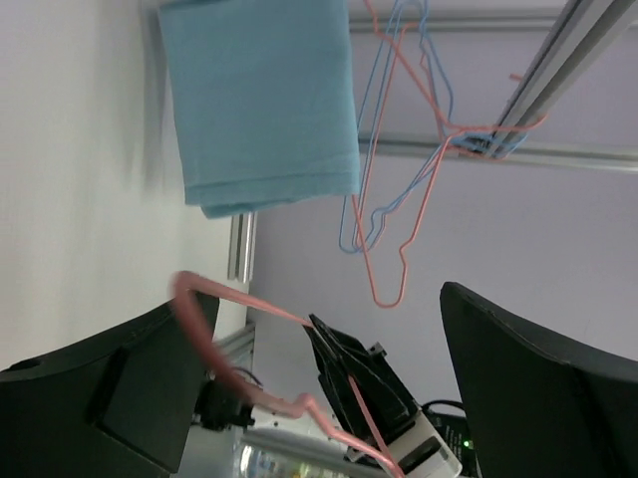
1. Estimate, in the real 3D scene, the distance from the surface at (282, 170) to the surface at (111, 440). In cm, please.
42.1 cm
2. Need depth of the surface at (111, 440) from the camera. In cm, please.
7.8 cm
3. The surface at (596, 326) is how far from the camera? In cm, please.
76.7 cm
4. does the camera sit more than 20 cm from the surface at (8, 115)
Yes
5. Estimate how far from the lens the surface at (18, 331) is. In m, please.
0.404 m
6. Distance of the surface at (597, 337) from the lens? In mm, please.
767 mm
